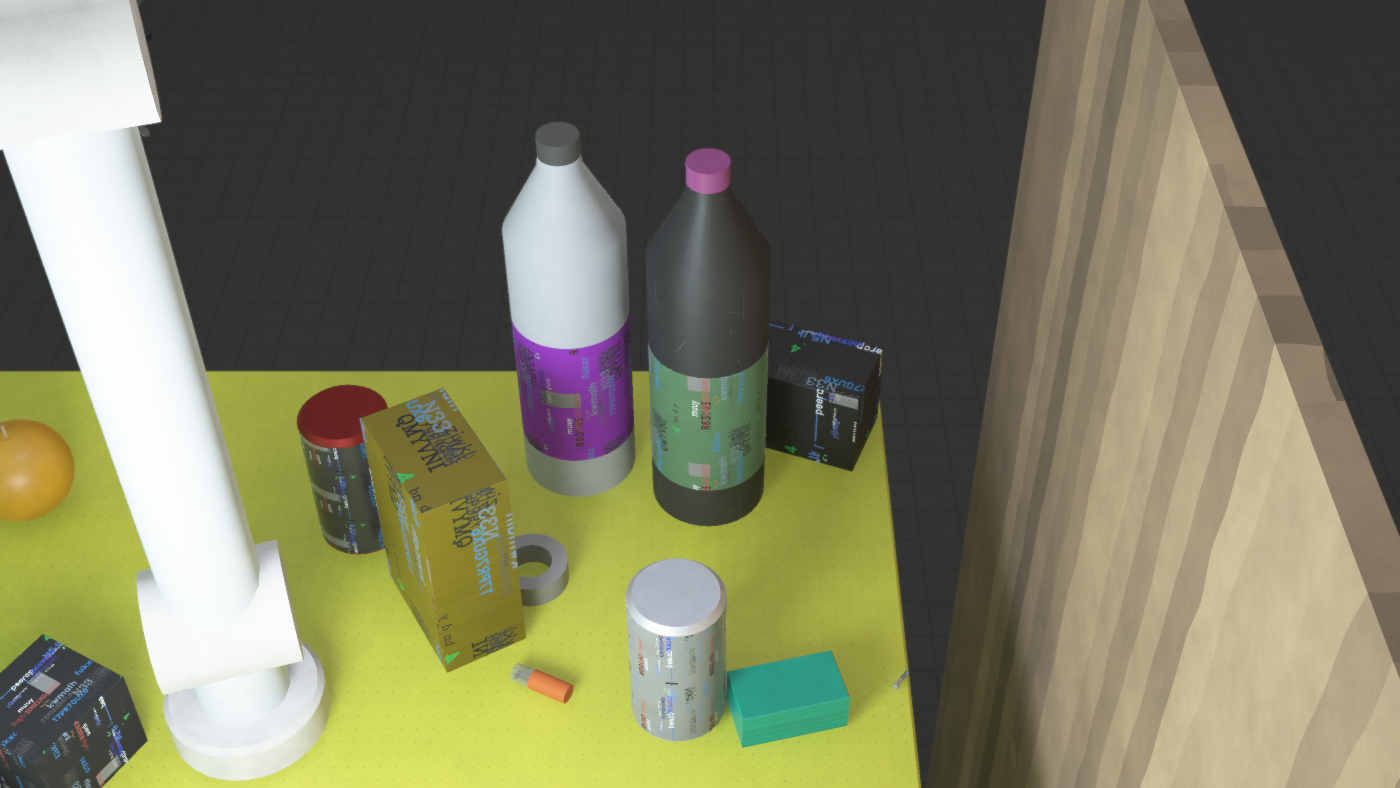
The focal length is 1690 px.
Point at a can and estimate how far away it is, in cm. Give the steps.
Position in the image: (677, 648)
Opposite edges: (628, 650), (725, 650)
Apparent size = 725 − 628 = 97 px
Physical size ≈ 6.4 cm
Depth = focal length × physical size / apparent size = 1690 × 6.4 / 97 = 111.5 cm
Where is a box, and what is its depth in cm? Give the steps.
Position in the image: (446, 527)
Opposite edges: (422, 395), (474, 660)
Apparent size = √((474 − 422)² + (660 − 395)²) = 270 px
Physical size ≈ 19.4 cm
Depth = focal length × physical size / apparent size = 1690 × 19.4 / 270 = 121.4 cm
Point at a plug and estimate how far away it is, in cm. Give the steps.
Position in the image: (542, 683)
Opposite edges: (512, 670), (571, 695)
Apparent size = √((571 − 512)² + (695 − 670)²) = 64 px
Physical size ≈ 4.7 cm
Depth = focal length × physical size / apparent size = 1690 × 4.7 / 64 = 124.1 cm
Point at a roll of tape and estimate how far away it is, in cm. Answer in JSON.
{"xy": [548, 580], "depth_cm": 124.3}
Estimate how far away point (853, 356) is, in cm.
133.3
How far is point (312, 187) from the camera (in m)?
2.911
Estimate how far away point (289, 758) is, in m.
1.139
